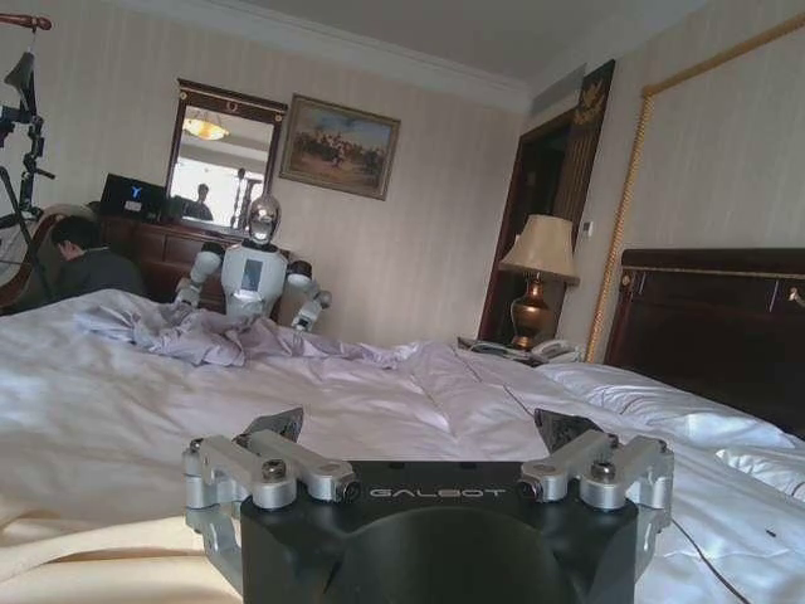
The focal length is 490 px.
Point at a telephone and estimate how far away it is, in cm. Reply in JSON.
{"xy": [555, 351], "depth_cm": 235.0}
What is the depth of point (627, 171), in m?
2.42
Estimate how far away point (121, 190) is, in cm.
298.1
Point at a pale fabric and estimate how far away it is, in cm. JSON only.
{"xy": [98, 414], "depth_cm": 71.3}
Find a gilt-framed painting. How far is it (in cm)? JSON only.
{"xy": [340, 147], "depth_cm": 365.6}
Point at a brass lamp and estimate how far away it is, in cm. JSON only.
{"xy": [541, 254], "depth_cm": 252.4}
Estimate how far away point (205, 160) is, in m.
3.48
